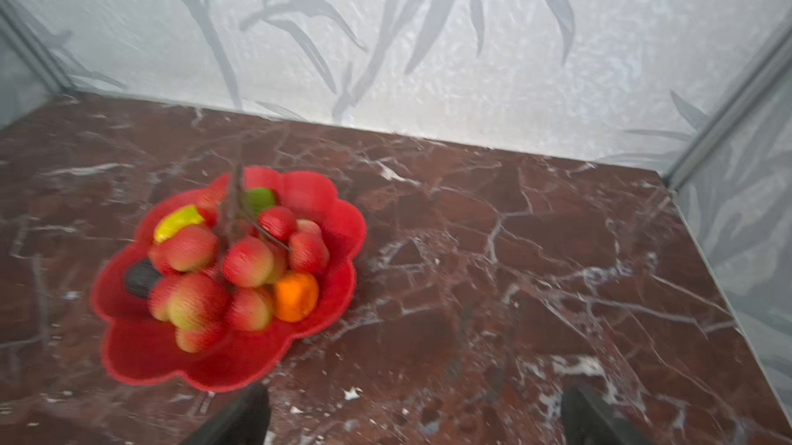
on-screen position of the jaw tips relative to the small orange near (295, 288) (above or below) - below
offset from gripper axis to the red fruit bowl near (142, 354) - left by 0.23 meters, down by 0.12 meters
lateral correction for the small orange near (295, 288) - left
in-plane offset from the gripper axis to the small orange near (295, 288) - left by 0.11 meters, down by 0.09 meters
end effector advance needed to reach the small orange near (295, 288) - 0.17 meters
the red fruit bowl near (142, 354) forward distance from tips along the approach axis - 0.12 meters
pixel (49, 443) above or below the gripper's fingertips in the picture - below
